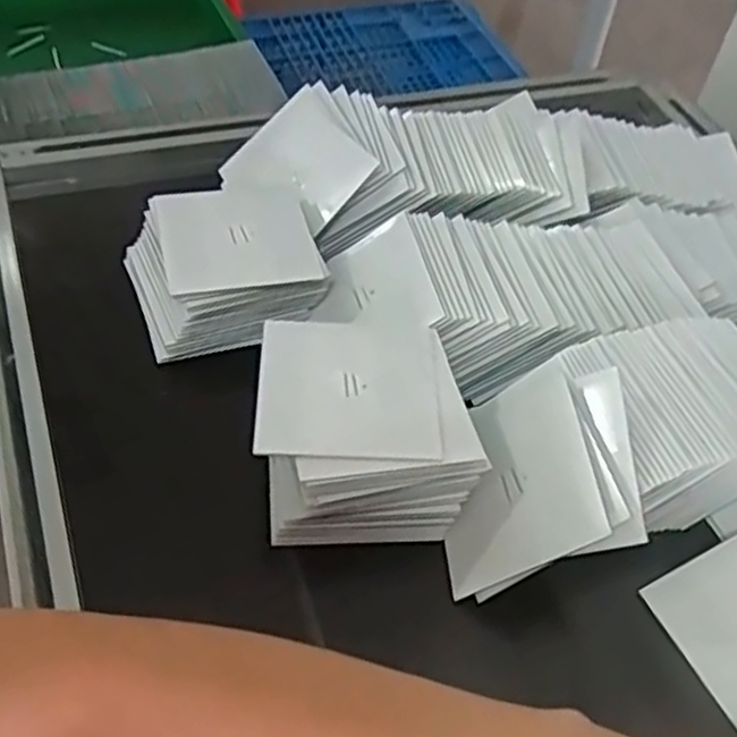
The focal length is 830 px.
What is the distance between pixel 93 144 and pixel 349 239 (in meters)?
0.219

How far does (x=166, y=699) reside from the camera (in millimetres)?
282

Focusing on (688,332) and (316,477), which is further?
(688,332)

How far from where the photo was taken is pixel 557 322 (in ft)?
1.556

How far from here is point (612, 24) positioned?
1.308 meters

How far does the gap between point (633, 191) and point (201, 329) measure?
31.7 cm

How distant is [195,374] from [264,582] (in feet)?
0.428

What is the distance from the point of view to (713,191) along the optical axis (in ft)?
1.986

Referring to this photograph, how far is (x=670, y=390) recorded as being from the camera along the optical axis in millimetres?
442

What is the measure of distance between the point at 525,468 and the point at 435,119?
29.8cm

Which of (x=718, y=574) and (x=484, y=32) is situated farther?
(x=484, y=32)

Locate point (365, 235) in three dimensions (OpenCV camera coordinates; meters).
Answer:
(-0.002, -0.088, 0.550)

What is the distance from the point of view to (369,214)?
54.8 centimetres

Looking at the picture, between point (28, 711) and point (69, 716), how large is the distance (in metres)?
0.013

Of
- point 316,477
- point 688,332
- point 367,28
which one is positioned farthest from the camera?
point 367,28

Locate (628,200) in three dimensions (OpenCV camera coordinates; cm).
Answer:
(17.9, -11.6, 58.1)

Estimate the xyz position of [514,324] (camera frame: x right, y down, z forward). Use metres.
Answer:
(0.082, -0.024, 0.470)

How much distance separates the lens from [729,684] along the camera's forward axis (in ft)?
1.311

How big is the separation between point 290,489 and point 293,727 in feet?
0.432

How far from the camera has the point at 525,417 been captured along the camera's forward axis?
0.426m

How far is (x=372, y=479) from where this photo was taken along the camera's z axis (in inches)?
15.39

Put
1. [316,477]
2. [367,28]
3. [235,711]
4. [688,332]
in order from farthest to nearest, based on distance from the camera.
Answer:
1. [367,28]
2. [688,332]
3. [316,477]
4. [235,711]

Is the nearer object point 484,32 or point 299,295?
point 299,295
